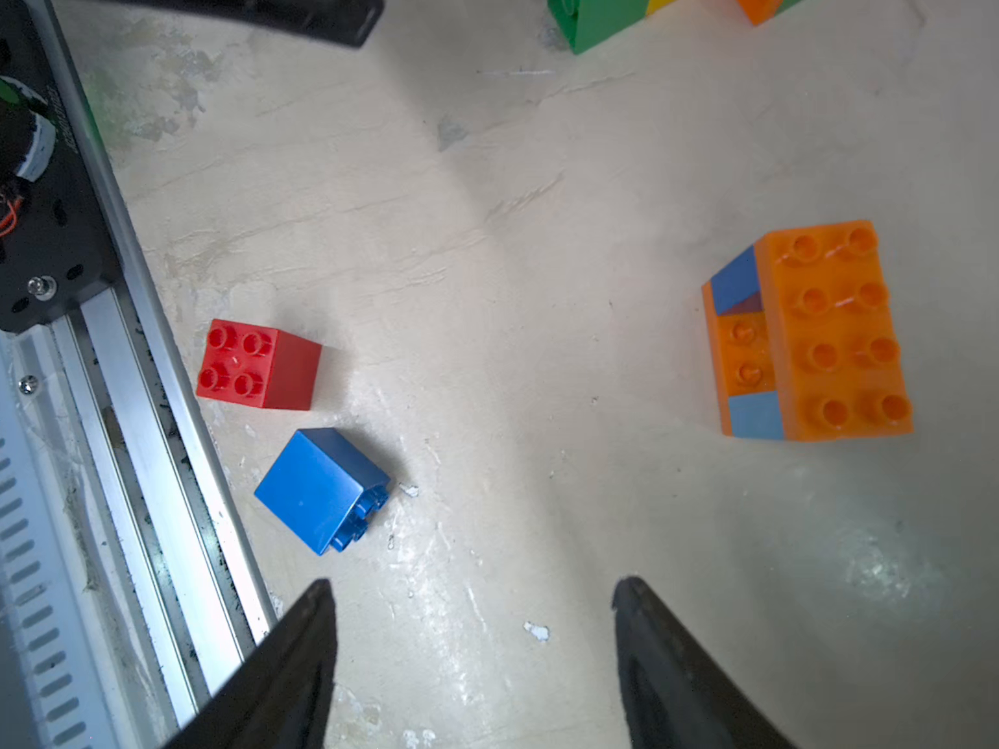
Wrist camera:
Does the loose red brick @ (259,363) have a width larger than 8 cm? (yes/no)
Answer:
No
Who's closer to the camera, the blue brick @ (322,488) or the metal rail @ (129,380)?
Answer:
The blue brick is in front.
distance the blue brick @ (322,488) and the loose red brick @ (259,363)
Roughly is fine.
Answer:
Best guess: 6 cm.
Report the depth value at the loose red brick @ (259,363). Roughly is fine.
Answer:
Estimated at 18 cm.
